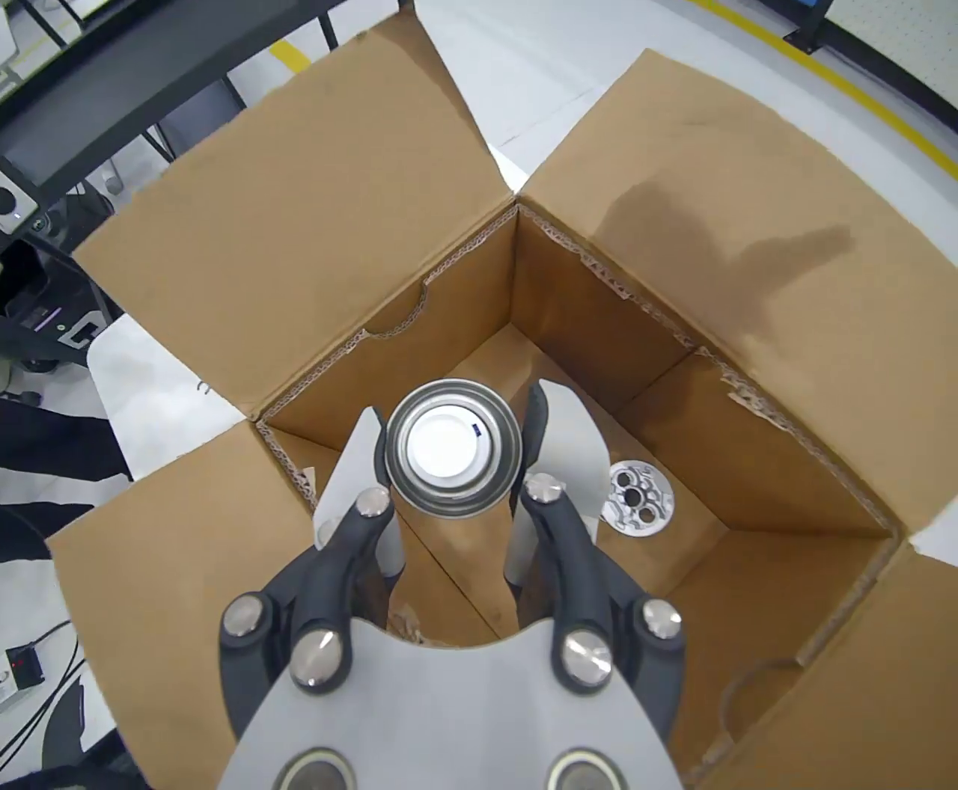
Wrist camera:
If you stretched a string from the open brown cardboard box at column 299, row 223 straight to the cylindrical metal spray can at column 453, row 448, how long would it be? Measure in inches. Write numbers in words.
seven inches
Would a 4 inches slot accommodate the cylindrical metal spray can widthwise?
yes
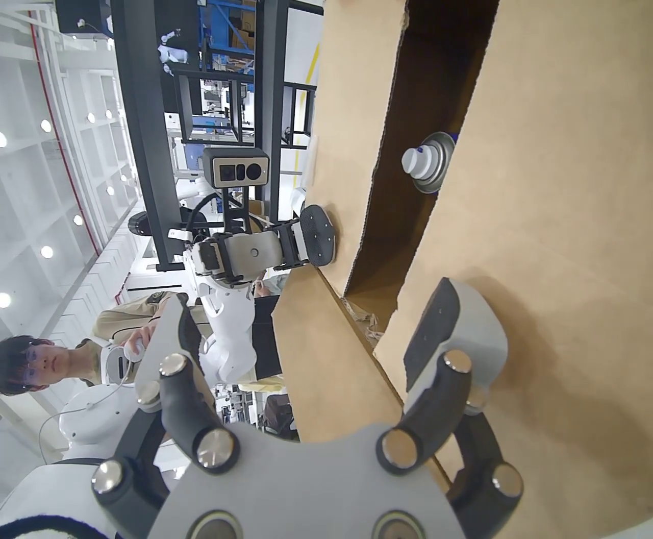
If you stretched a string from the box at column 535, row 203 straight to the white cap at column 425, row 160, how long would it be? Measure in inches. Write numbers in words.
four inches
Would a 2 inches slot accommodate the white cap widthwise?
yes
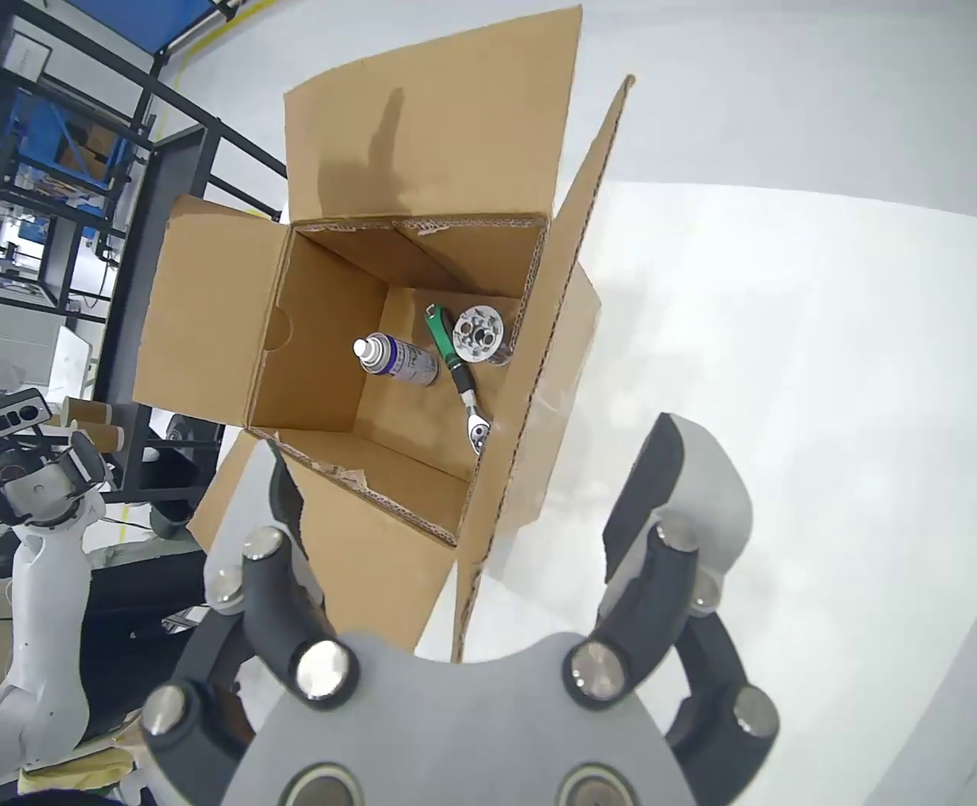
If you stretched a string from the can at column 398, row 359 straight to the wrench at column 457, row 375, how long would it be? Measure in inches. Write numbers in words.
three inches
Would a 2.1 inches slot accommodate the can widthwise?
yes
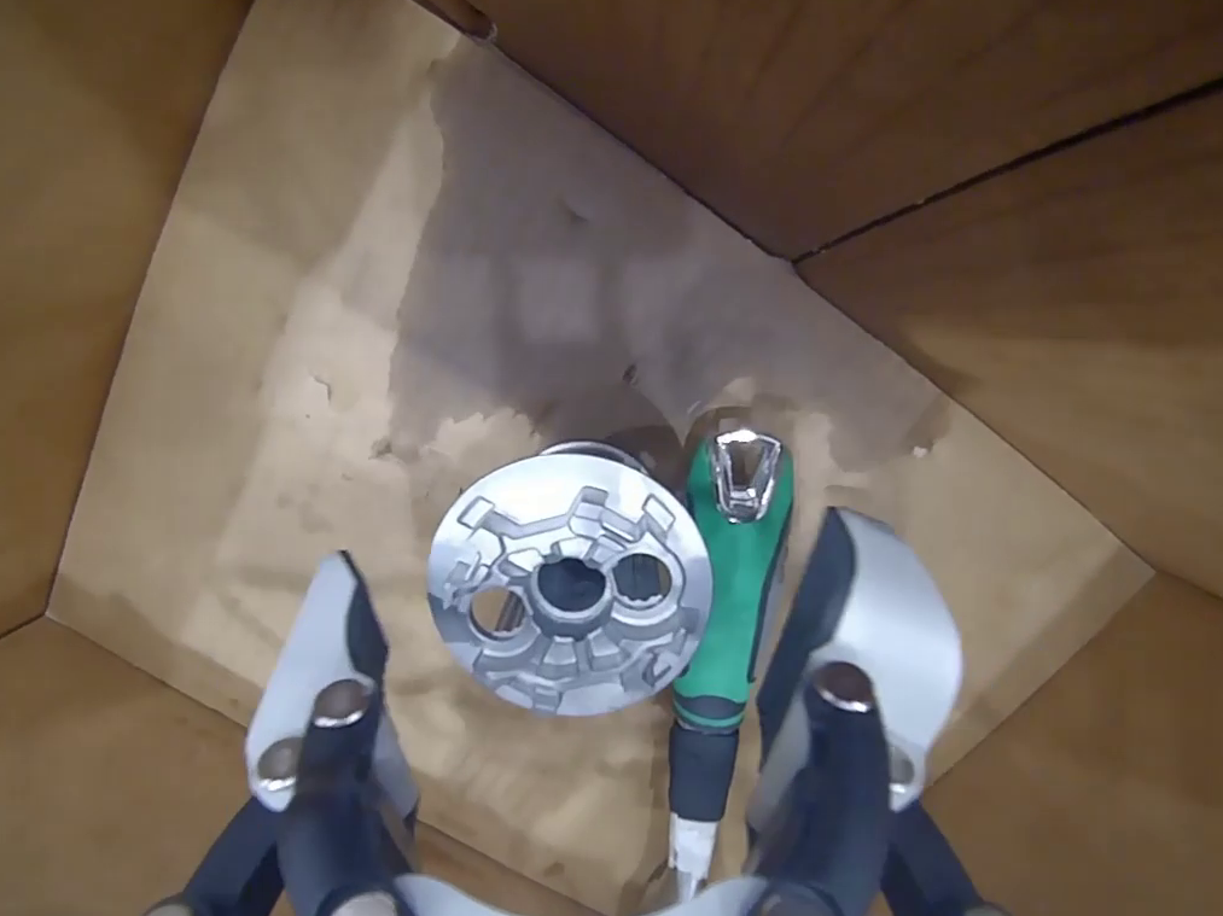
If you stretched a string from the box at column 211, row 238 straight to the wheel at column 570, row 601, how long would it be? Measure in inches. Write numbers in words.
five inches
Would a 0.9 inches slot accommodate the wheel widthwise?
no
